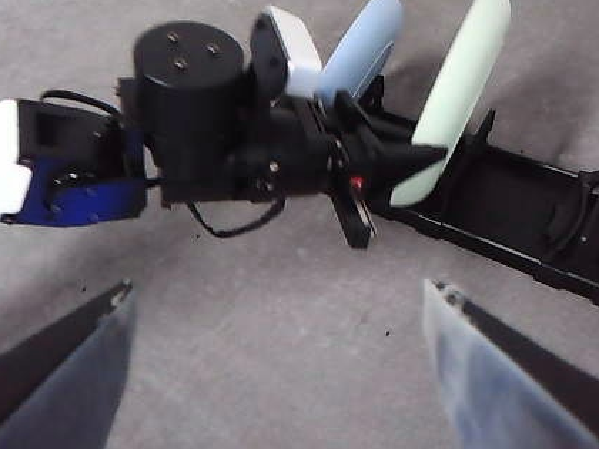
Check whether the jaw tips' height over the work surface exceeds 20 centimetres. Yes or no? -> yes
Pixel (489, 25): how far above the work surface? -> 20.6 centimetres
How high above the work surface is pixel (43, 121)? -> 26.3 centimetres
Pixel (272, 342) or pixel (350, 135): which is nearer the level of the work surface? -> pixel (272, 342)
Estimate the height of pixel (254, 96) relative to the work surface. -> 24.6 centimetres
